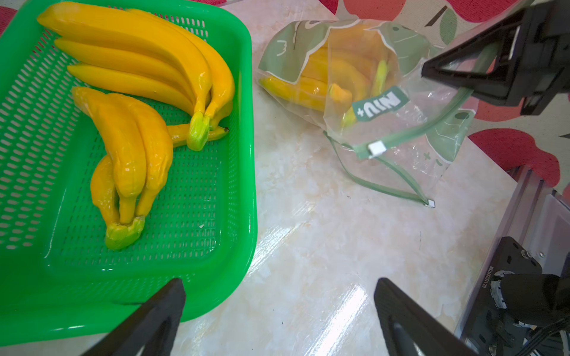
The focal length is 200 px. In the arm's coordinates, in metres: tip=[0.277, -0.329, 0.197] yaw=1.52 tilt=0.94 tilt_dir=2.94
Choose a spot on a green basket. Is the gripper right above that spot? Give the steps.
Green basket: at (249, 154)
Where the gripper would land: (254, 281)
Gap right in the image ≈ -0.019 m
Gap up in the image ≈ 0.117 m
Image right, in the arm's axes = (cos(yaw), sin(yaw)) = (cos(1.52), sin(1.52)) = (0.051, 0.999)
Image up, in the arm's axes = (-sin(yaw), cos(yaw)) = (-0.999, 0.051)
Move = gap right × image right + gap up × image up = -0.019 × (0.051, 0.999) + 0.117 × (-0.999, 0.051) = (-0.118, -0.013) m
New position = tip + move = (0.277, -0.329) + (-0.118, -0.013) = (0.159, -0.342) m
Length of the move = √((-0.118)² + (-0.013)²) = 0.119 m
Lined up (within 0.02 m)? 0.119 ≥ 0.02, so no
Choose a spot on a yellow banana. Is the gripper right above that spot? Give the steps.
Yellow banana: at (308, 89)
Where the gripper would land: (254, 281)
Gap right in the image ≈ 0.063 m
Gap up in the image ≈ 0.246 m
Image right, in the arm's axes = (cos(yaw), sin(yaw)) = (cos(1.52), sin(1.52)) = (0.051, 0.999)
Image up, in the arm's axes = (-sin(yaw), cos(yaw)) = (-0.999, 0.051)
Move = gap right × image right + gap up × image up = 0.063 × (0.051, 0.999) + 0.246 × (-0.999, 0.051) = (-0.243, 0.075) m
New position = tip + move = (0.277, -0.329) + (-0.243, 0.075) = (0.034, -0.254) m
Length of the move = √((-0.243)² + 0.075²) = 0.254 m
Lined up (within 0.02 m)? 0.254 ≥ 0.02, so no
